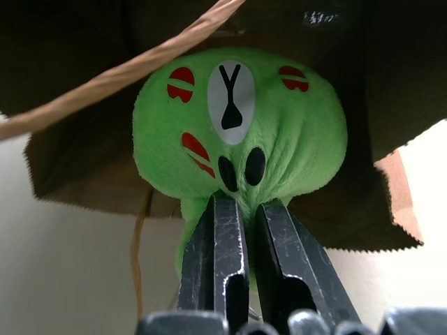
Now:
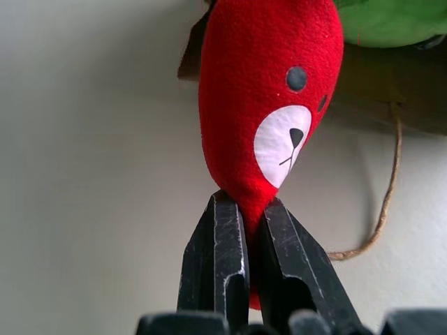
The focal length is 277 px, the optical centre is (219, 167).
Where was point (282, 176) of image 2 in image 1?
moved
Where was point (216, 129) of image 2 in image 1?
moved
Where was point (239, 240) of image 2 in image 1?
on the gripper
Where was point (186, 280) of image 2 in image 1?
on the gripper
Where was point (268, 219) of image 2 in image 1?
on the gripper
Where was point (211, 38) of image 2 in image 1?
moved
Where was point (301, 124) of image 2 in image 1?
moved
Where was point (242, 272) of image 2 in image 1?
on the gripper
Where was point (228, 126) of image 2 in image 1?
moved
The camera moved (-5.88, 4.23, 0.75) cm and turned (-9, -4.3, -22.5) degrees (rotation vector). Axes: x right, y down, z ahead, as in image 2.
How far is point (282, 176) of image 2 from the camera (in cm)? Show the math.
In image 1: it moved, so can't triangulate
Depth: about 8.0 cm
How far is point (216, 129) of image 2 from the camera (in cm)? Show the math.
In image 1: it moved, so can't triangulate
Depth: about 7.6 cm
